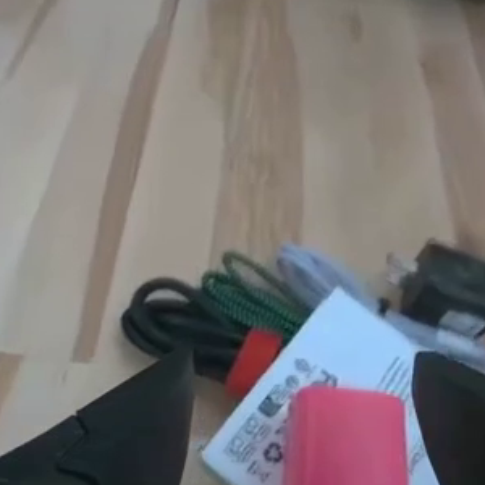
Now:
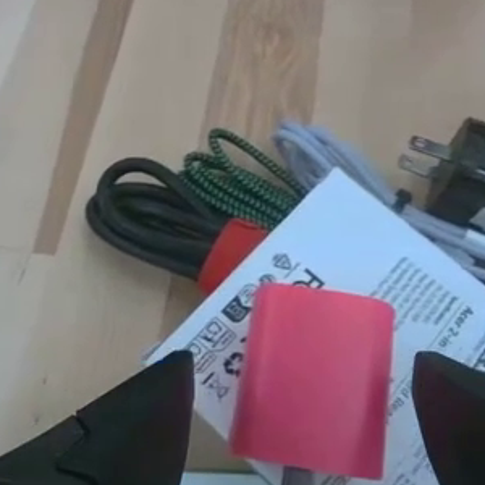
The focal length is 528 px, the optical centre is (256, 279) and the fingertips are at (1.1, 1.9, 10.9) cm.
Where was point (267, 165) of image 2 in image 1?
[269, 280]
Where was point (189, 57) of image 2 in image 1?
[196, 188]
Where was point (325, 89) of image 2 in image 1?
[311, 213]
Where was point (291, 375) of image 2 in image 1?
[328, 457]
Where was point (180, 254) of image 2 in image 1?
[209, 360]
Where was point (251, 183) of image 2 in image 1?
[261, 297]
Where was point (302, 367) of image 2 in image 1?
[341, 451]
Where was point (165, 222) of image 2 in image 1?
[193, 332]
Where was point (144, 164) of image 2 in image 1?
[171, 282]
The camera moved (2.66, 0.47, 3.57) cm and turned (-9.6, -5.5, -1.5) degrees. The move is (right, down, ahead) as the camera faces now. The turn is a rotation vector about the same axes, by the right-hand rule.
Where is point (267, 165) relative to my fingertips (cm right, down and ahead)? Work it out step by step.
Same point in image 1: (269, 280)
Lens distortion: small
Without the rotation = (269, 280) rotated by (9.6, 5.5, 1.5) degrees = (322, 191)
Parallax in x = 322 − 267 = 55 px
Pixels from centre = 322 − 256 = 66 px
Depth = (focal length × move right − pixels from centre × move ahead) ÷ parallax = (528 × 2.66 − 66 × 3.57) ÷ 55 = (1404.48 − 235.62) ÷ 55 = 1168.86 ÷ 55 = 21.3 cm
Right of the camera = (x − centre x) × depth ÷ focal length = (267 − 256) × 21.3 ÷ 528 = 0.4 cm
Down from the camera = (y − centre y) × depth ÷ focal length = (165 − 279) × 21.3 ÷ 528 = -4.6 cm
Offset = (right, down, depth) − fingertips = (0.4, -4.6, 21.3) − (1.1, 1.9, 10.9) = (-0.7, -6.5, 10.4) cm
Between the fingers? no
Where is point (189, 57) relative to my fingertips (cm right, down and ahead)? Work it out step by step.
Same point in image 1: (196, 188)
Lens distortion: small
Without the rotation = (196, 188) rotated by (9.6, 5.5, 1.5) degrees = (249, 93)
Parallax in x = 249 − 189 = 60 px
Pixels from centre = 249 − 256 = -7 px
Depth = (focal length × move right − pixels from centre × move ahead) ÷ parallax = (528 × 2.66 − (-7) × 3.57) ÷ 60 = (1404.48 − (-24.99)) ÷ 60 = 1429.47 ÷ 60 = 23.8 cm
Right of the camera = (x − centre x) × depth ÷ focal length = (189 − 256) × 23.8 ÷ 528 = -3.0 cm
Down from the camera = (y − centre y) × depth ÷ focal length = (57 − 279) × 23.8 ÷ 528 = -10.0 cm
Offset = (right, down, depth) − fingertips = (-3.0, -10.0, 23.8) − (1.1, 1.9, 10.9) = (-4.1, -11.9, 12.9) cm
Between the fingers? no
